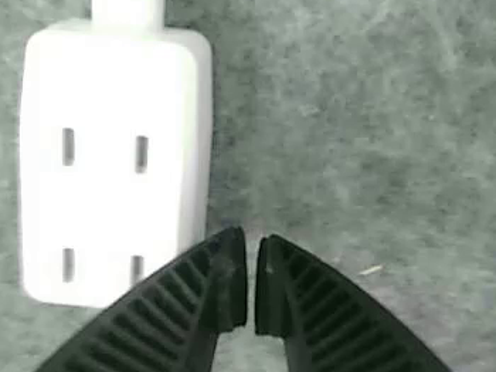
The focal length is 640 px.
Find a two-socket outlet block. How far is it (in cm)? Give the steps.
Position in the image: (115, 181)
Endpoints: (19, 144), (210, 144)
Size in the image = 210 − 19 = 191 px
Actual size ≈ 3.1 cm
Depth = focal length × actual size / size in the image = 640 × 3.1 / 191 = 10.4 cm
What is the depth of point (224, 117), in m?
0.123
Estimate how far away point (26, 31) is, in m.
0.120
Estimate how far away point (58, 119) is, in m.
0.103
